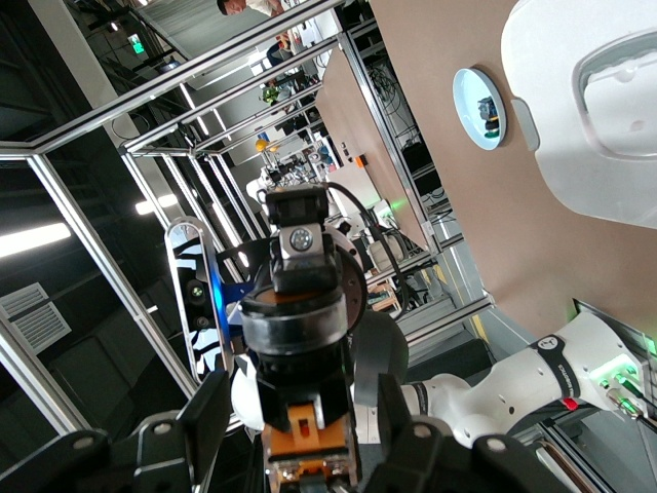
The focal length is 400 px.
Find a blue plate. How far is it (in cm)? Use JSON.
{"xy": [473, 86], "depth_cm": 83.9}
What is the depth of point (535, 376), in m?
0.778
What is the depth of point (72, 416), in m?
0.894
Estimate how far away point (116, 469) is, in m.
0.104
